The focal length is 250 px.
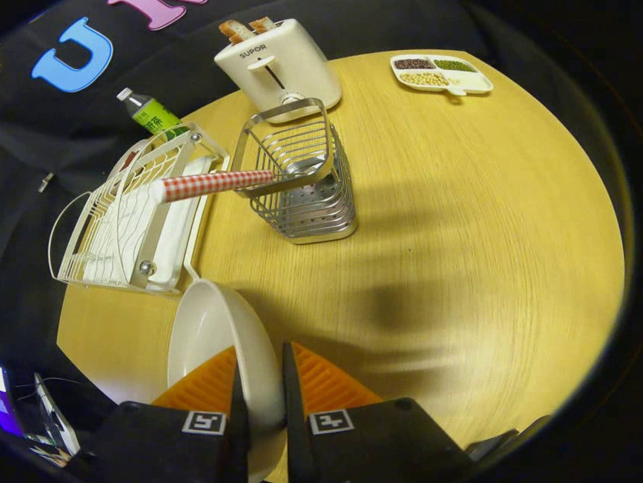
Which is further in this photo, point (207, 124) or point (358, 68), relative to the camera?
point (207, 124)

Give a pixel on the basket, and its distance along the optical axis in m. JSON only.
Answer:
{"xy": [305, 177], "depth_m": 0.151}

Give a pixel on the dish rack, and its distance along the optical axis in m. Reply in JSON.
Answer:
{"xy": [131, 214], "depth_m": 0.375}

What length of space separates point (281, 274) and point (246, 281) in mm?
40

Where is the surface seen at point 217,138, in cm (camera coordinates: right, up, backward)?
(-18.5, 22.7, -40.6)

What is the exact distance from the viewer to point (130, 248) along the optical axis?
32.5 centimetres

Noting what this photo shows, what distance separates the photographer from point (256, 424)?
0.071 metres

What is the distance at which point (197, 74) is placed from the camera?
1.514 feet

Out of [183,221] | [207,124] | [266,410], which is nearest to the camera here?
[266,410]

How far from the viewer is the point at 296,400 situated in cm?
8.1

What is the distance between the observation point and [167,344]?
233mm

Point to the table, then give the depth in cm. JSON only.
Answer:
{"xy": [462, 254], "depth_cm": 17.3}

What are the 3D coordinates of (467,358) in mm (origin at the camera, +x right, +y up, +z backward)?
(107, -88, -134)

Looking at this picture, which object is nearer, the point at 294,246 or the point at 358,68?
the point at 294,246

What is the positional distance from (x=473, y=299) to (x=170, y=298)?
0.318 m

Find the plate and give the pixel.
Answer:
(220, 338)

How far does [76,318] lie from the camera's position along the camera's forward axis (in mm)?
339

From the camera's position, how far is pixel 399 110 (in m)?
0.279

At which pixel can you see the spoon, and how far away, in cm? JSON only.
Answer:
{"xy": [217, 184], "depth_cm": 12.7}

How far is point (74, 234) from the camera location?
34.3 centimetres

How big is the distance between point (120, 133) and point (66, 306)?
0.672 metres

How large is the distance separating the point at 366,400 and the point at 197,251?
0.274m
